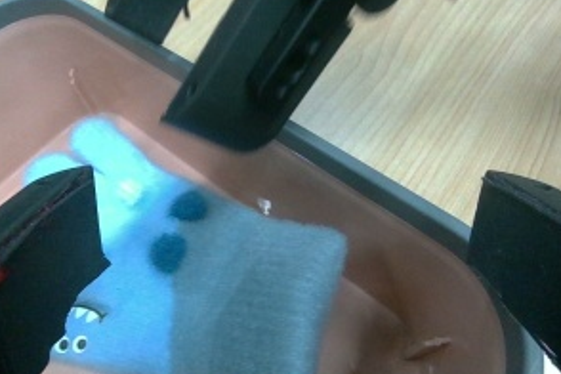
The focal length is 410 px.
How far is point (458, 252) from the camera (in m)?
0.124
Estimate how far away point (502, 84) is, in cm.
24.7
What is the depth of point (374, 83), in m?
0.260
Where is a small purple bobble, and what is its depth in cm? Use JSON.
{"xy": [168, 247], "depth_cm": 14.4}
